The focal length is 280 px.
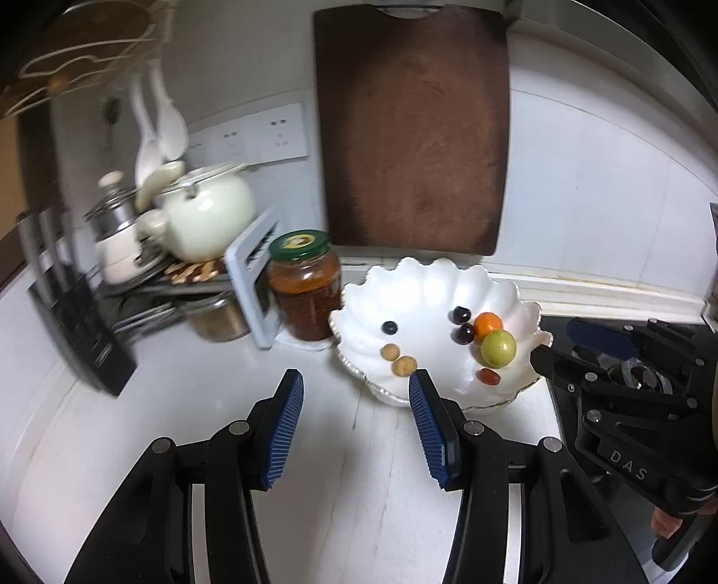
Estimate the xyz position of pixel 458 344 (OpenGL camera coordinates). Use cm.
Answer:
(14.4, -5.5, -36.5)

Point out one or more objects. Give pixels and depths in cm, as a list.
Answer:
- small red fruit (488, 376): 30.2 cm
- bare counter (359, 494): 22.5 cm

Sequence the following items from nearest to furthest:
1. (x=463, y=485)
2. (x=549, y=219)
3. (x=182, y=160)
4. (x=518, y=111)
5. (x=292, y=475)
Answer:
(x=463, y=485) → (x=292, y=475) → (x=518, y=111) → (x=549, y=219) → (x=182, y=160)

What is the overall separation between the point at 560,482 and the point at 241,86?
21.07 inches

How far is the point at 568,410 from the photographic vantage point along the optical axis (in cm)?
25.4

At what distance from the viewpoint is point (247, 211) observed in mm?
365

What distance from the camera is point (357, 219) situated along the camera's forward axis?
0.404 meters

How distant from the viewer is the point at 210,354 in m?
0.394

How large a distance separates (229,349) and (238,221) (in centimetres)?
19.9

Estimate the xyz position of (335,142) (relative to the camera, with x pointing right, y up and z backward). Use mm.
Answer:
(-28, 227, -338)

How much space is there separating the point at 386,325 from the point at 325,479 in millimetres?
225

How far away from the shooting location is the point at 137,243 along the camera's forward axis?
33.3cm

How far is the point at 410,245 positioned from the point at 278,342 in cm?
25.1

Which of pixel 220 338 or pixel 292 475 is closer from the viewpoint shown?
pixel 292 475

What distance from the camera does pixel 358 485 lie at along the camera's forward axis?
23.3 cm

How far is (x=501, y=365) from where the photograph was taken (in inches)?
12.04

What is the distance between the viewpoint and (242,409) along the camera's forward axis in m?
0.312
